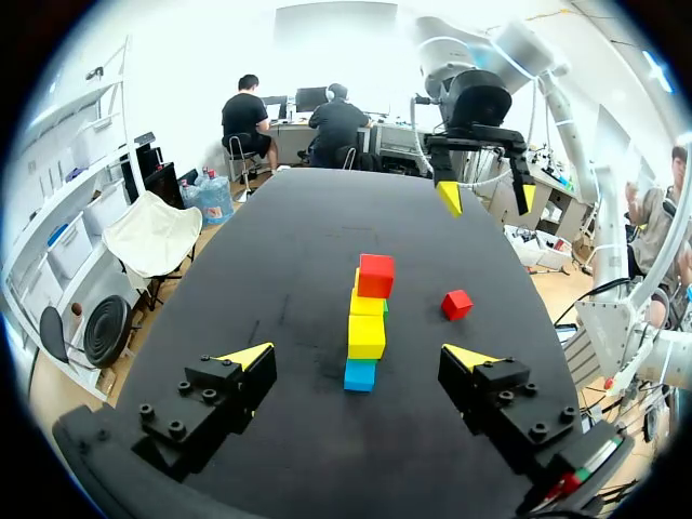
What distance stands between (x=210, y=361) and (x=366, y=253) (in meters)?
0.350

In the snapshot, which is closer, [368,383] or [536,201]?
[368,383]

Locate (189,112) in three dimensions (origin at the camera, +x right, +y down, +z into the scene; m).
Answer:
(-1.709, -1.554, 1.458)

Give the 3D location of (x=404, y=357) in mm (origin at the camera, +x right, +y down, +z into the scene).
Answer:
(60, 114, 261)

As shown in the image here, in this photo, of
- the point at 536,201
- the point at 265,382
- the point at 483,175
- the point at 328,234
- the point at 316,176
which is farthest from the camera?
the point at 483,175

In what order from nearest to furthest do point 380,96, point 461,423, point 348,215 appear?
1. point 461,423
2. point 348,215
3. point 380,96

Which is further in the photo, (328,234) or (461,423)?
(328,234)

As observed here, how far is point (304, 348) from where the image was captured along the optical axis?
0.262 m

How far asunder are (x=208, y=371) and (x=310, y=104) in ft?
9.941

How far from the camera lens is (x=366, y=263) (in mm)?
209

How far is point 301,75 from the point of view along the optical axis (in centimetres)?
206.9

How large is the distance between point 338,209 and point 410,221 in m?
0.168

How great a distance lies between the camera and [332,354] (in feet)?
0.854

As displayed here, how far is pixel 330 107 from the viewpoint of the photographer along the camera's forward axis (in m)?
1.567

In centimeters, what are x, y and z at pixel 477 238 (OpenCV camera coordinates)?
(28.2, -6.1, 47.8)

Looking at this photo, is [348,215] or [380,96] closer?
[348,215]

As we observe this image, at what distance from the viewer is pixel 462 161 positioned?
2400 mm

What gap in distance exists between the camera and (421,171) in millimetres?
2643

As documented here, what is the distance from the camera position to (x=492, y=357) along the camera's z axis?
25.7cm

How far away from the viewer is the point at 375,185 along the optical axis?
0.647m

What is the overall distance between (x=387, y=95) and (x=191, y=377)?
9.898ft

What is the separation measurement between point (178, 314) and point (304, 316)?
20.8 cm

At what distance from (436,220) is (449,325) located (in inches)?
11.84
